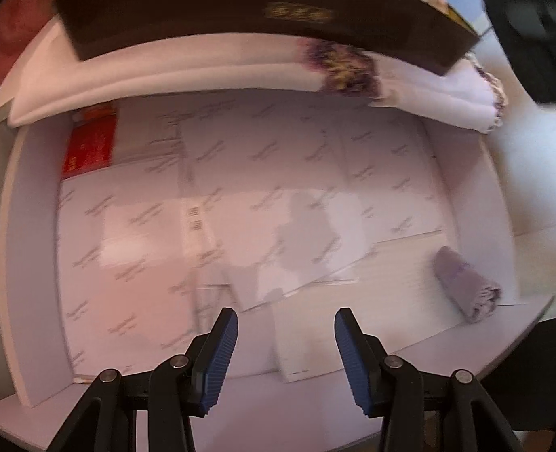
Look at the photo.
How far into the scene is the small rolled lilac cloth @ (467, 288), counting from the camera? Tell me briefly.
Around 0.19m.
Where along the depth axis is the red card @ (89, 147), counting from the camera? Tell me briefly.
0.18m, roughly.
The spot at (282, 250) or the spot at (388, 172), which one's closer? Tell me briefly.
The spot at (282, 250) is nearer.
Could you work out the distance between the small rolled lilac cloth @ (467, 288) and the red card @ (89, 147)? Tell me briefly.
Approximately 0.39m.
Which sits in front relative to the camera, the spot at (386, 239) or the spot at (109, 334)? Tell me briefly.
The spot at (109, 334) is in front.
